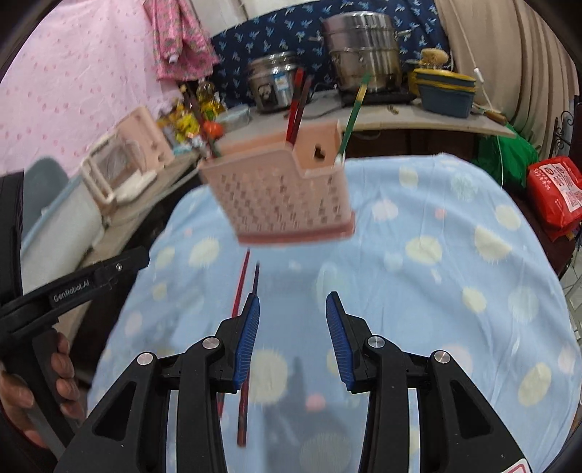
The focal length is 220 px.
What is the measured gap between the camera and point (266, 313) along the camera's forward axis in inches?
10.26

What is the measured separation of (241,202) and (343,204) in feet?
0.44

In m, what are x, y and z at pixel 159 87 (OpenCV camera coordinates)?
(-0.687, -0.812, 0.794)

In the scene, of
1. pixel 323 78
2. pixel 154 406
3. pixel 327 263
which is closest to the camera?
pixel 154 406

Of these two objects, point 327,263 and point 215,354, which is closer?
point 215,354

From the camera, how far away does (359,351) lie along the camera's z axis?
0.240ft

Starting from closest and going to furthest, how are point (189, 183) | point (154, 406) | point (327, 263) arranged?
point (154, 406) < point (327, 263) < point (189, 183)

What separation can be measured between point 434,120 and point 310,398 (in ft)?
2.35

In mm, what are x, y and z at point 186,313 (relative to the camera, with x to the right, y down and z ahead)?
(-154, 98, 290)

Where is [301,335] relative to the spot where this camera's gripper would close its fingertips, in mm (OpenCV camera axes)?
(8, 61, 101)

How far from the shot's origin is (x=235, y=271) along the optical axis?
0.32 m

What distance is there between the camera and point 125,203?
1.773 ft

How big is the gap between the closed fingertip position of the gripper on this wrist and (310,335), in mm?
116

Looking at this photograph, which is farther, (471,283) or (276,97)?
(276,97)

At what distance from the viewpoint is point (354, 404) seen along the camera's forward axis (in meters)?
0.16

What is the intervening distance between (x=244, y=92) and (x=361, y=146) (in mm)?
813

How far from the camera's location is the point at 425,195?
303mm

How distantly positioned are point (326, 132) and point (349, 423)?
1.052 ft

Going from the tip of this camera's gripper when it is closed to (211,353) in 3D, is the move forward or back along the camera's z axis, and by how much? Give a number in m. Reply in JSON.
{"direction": "back", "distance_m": 0.060}

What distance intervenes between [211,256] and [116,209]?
0.49m

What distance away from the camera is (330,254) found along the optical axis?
0.958 ft

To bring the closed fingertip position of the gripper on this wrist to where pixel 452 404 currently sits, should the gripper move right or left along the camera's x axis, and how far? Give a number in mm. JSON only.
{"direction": "right", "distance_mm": 46}

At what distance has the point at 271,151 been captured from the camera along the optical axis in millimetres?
226

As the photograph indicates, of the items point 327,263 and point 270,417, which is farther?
point 327,263

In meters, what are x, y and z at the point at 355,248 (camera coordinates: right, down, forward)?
(0.082, 0.004, 0.285)

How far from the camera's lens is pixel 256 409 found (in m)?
0.18

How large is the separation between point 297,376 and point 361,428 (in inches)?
3.36
